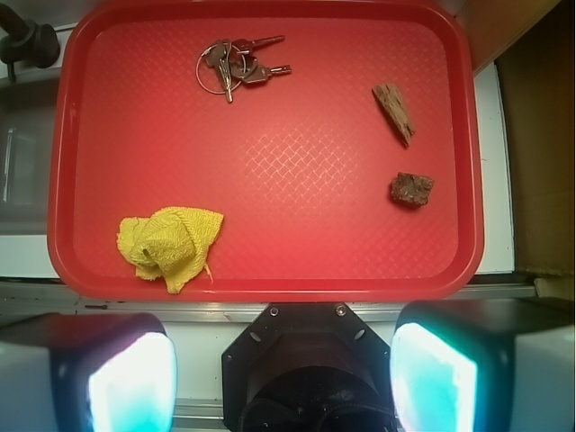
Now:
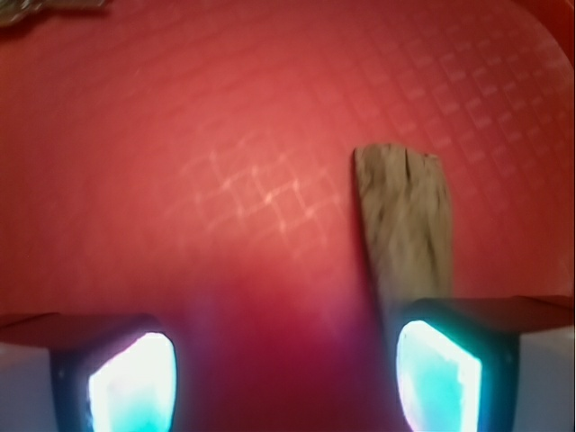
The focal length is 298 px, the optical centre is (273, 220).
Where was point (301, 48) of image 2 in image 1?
[346, 65]
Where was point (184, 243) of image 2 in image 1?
[335, 125]
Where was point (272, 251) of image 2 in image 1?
[358, 121]
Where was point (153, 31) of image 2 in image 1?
[304, 73]
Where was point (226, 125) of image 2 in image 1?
[334, 93]
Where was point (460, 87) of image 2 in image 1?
[396, 60]
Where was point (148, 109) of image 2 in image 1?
[312, 95]
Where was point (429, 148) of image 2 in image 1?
[391, 81]
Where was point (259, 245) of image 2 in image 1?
[354, 120]
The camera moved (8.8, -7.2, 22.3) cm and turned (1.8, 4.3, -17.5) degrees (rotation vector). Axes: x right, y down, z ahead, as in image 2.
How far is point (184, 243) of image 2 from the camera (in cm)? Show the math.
Match in image 1: (335, 125)
Lens distortion: small
Corrected for the turn = (335, 125) rotated by (-1.8, -4.3, 17.5) degrees = (335, 156)
Shift in x = 335 - 184 = 151 px
Pixels from centre = 335 - 273 = 62 px
Depth = (focal length × move right - pixels from centre × move ahead) / shift = (298 × 8.8 - 62 × 22.3) / 151 = (2622.4 - 1382.6) / 151 = 1239.8 / 151 = 8.2 cm
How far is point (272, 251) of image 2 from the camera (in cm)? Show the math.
Match in image 1: (358, 121)
Lens distortion: small
Corrected for the turn = (358, 121) rotated by (-1.8, -4.3, 17.5) degrees = (357, 159)
Shift in y = 159 - 251 = -92 px
Pixels from centre = 159 - 220 = -61 px
Depth = (focal length × move down - pixels from centre × move ahead) / shift = (298 × (-7.2) - (-61) × 22.3) / (-92) = (-2145.6 - (-1360.3)) / (-92) = -785.3 / (-92) = 8.5 cm
